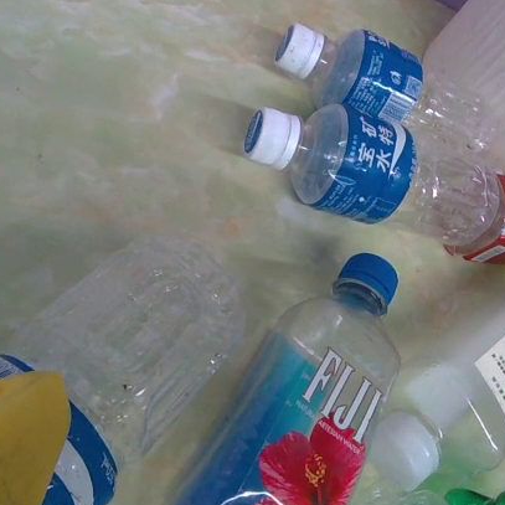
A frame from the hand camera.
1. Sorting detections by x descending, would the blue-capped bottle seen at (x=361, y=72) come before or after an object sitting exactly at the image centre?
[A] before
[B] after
A
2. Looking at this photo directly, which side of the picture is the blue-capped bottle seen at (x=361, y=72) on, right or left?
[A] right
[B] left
A
